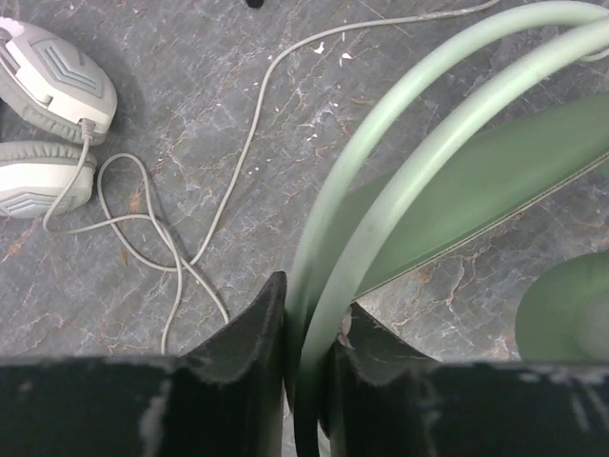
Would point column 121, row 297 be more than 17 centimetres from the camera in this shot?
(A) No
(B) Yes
(B) Yes
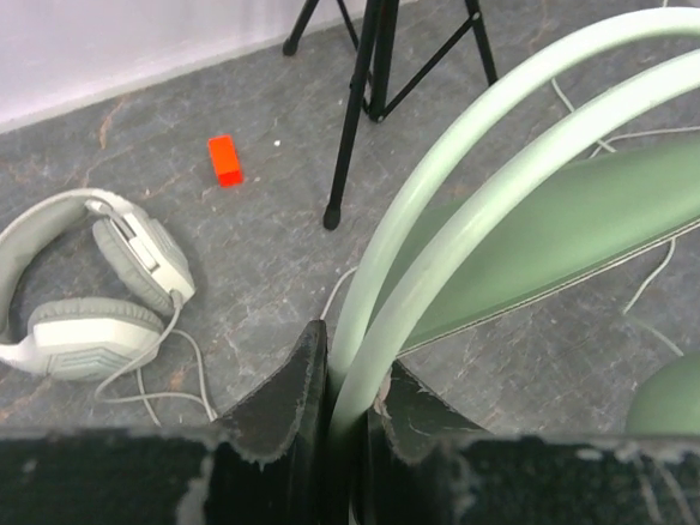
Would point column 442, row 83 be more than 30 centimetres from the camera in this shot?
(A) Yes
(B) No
(A) Yes
